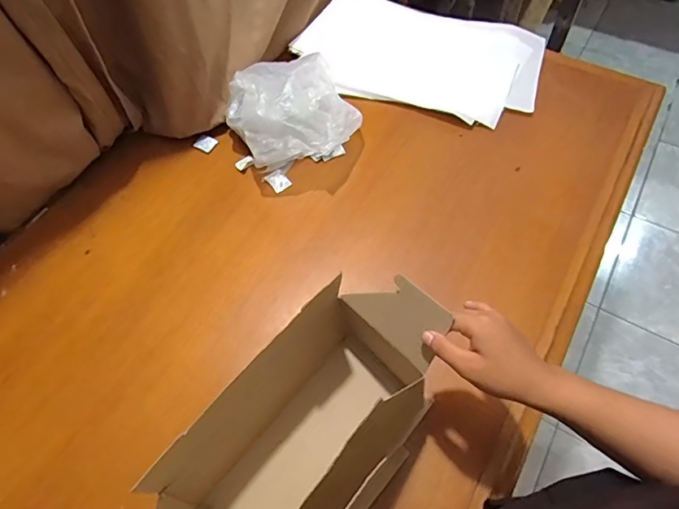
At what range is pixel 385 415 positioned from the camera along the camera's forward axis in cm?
55.6

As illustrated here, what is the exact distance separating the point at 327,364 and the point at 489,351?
0.816 ft

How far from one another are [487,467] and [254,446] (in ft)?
0.906

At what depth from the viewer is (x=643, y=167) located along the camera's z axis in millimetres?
1657

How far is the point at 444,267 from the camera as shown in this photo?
2.138ft

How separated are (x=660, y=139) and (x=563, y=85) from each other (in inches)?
46.42

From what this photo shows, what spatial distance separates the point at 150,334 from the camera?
619 mm

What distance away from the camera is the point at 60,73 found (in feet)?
1.978

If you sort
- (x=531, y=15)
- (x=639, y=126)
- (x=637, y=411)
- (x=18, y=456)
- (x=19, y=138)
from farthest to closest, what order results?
(x=531, y=15), (x=639, y=126), (x=19, y=138), (x=18, y=456), (x=637, y=411)

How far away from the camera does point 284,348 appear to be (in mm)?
597

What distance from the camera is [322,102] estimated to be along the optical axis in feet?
2.269

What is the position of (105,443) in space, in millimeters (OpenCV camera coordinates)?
(-280, 226, 556)

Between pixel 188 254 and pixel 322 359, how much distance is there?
250mm

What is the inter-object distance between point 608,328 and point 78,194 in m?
1.410

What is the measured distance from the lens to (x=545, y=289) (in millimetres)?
638

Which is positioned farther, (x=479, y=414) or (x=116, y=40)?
(x=116, y=40)

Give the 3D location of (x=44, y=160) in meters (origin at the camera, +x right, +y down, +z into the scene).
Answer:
(-0.425, -0.135, 0.669)

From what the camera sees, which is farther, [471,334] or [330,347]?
[330,347]

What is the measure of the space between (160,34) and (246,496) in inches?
23.46

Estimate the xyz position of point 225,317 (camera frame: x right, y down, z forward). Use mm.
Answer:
(-154, 85, 629)

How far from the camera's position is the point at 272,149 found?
0.684 metres

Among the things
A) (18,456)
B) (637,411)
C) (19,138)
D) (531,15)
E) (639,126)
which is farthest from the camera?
(531,15)
